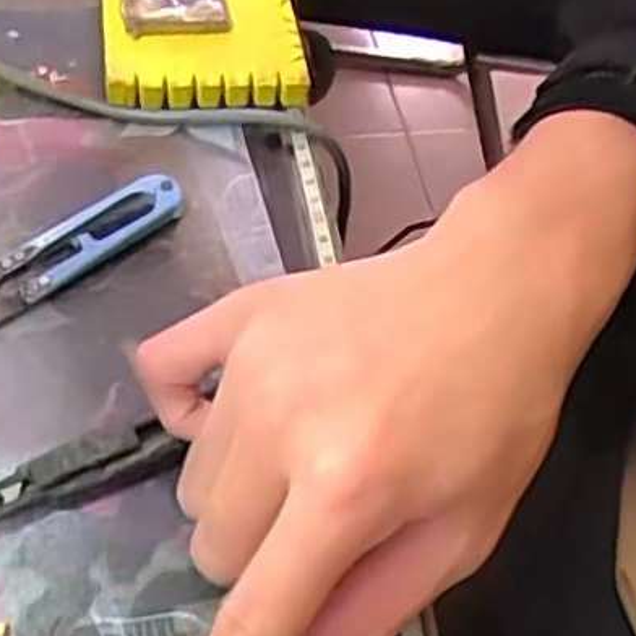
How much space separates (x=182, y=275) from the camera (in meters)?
0.355

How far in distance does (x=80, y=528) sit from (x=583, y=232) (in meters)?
0.164

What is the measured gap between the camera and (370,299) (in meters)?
0.278

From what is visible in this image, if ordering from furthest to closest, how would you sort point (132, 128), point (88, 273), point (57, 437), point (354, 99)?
1. point (354, 99)
2. point (132, 128)
3. point (88, 273)
4. point (57, 437)

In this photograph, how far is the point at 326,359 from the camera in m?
0.259

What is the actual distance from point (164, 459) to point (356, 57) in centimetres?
119.5

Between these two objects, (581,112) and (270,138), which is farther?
(270,138)

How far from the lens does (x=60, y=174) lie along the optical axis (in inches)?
14.88

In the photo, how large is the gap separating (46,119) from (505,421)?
0.224 meters

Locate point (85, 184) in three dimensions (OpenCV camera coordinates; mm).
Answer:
(-86, -50, 377)

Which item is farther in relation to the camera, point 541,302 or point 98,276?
point 98,276

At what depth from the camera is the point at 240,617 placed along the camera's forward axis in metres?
0.243

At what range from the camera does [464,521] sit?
10.34 inches

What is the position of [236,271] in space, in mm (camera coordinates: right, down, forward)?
(-29, -16, 359)

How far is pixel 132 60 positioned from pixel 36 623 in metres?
0.219

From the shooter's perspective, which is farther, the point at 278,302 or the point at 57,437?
the point at 57,437

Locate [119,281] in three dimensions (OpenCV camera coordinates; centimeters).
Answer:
(-6.8, -1.3, 34.9)

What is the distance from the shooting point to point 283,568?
24.0 centimetres

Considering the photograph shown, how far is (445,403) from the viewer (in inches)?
10.06

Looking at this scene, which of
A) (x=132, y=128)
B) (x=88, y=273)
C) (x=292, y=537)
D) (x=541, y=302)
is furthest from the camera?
(x=132, y=128)

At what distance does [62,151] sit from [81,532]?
0.514ft

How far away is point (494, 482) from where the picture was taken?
10.30 inches

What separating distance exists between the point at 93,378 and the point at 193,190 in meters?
0.088
